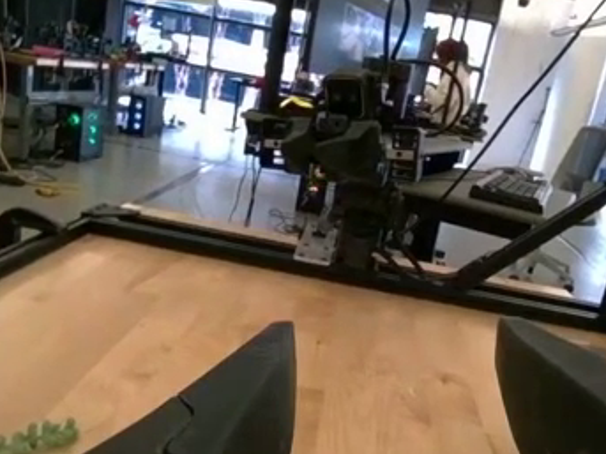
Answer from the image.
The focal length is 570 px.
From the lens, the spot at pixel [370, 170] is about 577 millimetres away.
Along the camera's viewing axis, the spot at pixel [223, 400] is 73 millimetres out.
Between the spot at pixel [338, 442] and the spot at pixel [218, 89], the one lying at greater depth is the spot at pixel [218, 89].
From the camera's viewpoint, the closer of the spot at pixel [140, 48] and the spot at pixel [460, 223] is the spot at pixel [460, 223].
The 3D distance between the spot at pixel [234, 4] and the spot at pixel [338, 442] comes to 5782 millimetres.
